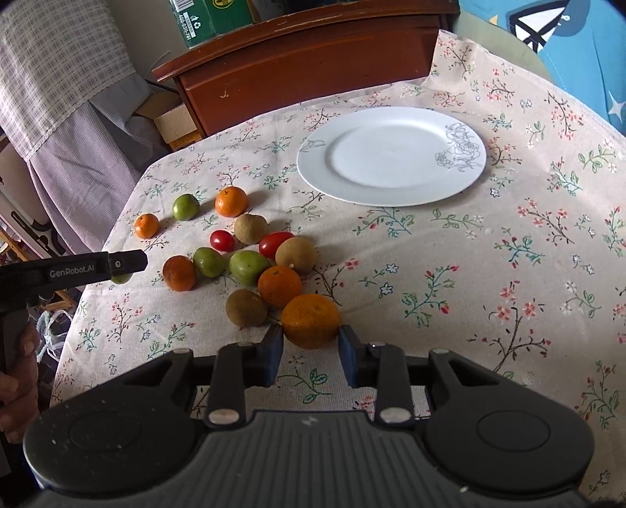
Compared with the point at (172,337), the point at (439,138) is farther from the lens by 7.5 cm.
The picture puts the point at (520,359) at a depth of 13.2 cm.
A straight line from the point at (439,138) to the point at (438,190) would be 10.9 cm long.
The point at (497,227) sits 19.9 cm from the camera.
